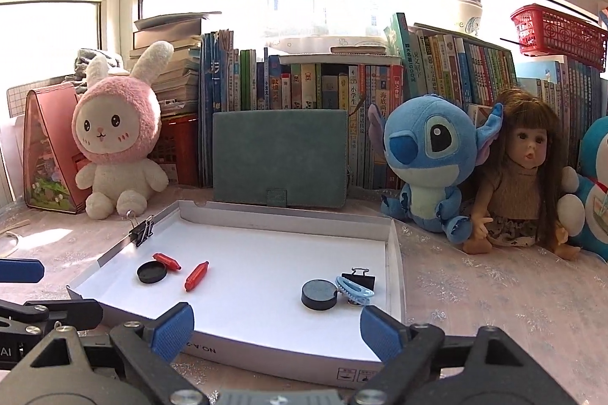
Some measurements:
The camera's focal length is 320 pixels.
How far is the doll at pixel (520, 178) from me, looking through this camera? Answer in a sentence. The doll at pixel (520, 178) sits about 347 mm away.
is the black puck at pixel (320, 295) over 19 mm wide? Yes.
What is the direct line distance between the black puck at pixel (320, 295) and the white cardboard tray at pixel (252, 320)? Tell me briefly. approx 66 mm
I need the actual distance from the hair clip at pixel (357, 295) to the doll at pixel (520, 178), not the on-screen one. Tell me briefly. Around 307 mm.
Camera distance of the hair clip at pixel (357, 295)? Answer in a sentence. Its depth is about 278 mm.
